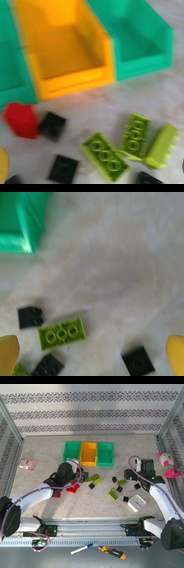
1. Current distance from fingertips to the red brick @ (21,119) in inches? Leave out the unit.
5.2
